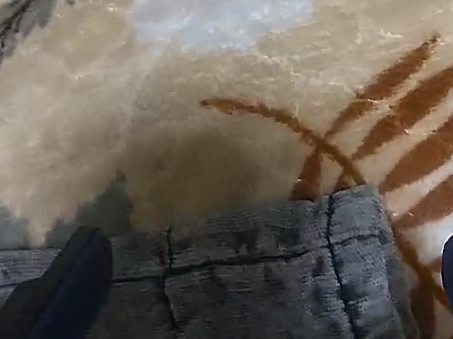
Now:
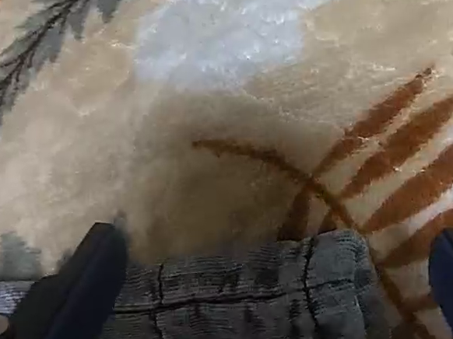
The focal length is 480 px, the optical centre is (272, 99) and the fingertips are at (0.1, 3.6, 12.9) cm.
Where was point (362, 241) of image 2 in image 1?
[380, 198]
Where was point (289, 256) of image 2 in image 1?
[308, 214]
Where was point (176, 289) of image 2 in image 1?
[187, 252]
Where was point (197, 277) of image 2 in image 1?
[210, 238]
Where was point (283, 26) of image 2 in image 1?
out of view
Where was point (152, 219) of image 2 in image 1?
[156, 181]
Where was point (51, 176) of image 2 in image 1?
[42, 141]
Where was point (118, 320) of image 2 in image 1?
[120, 290]
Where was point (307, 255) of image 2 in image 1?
[328, 211]
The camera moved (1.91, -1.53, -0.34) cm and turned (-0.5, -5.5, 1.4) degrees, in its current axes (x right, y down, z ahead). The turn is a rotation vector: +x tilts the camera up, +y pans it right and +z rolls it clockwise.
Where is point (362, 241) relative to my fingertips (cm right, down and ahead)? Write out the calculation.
In image 1: (380, 198)
Lens distortion: small
Without the rotation = (380, 198) rotated by (0.5, 5.5, -1.4) degrees = (432, 193)
Parallax in x = 432 - 362 = 70 px
Pixels from centre = 432 - 272 = 160 px
Depth = (focal length * move right - pixels from centre * move ahead) / parallax = (480 * 1.91 - 160 * (-0.34)) / 70 = (916.8 - (-54.4)) / 70 = 971.2 / 70 = 13.9 cm
Right of the camera: about 2.7 cm
Down from the camera: about 4.3 cm
Offset = (right, down, depth) - fingertips = (2.7, 4.3, 13.9) - (0.1, 3.6, 12.9) = (2.6, 0.7, 1.0) cm
Between the fingers? maybe
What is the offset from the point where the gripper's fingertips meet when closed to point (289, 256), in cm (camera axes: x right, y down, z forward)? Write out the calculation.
In image 1: (308, 214)
Lens distortion: small
Without the rotation = (308, 214) rotated by (0.5, 5.5, -1.4) degrees = (357, 209)
Parallax in x = 357 - 289 = 68 px
Pixels from centre = 357 - 272 = 85 px
Depth = (focal length * move right - pixels from centre * move ahead) / parallax = (480 * 1.91 - 85 * (-0.34)) / 68 = (916.8 - (-28.9)) / 68 = 945.7 / 68 = 13.9 cm
Right of the camera: about 0.5 cm
Down from the camera: about 4.7 cm
Offset = (right, down, depth) - fingertips = (0.5, 4.7, 13.9) - (0.1, 3.6, 12.9) = (0.4, 1.1, 1.0) cm
Between the fingers? maybe
